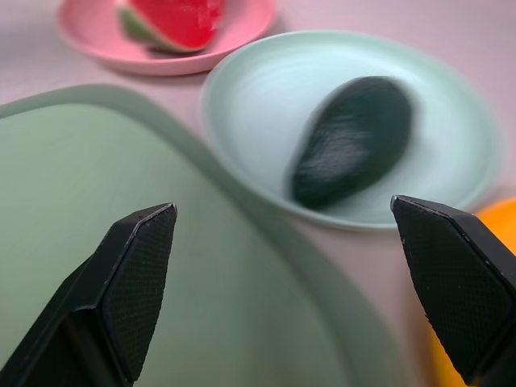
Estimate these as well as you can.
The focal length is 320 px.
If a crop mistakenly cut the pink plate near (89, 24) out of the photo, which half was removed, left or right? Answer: left
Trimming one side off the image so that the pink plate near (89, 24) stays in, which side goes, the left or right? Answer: right
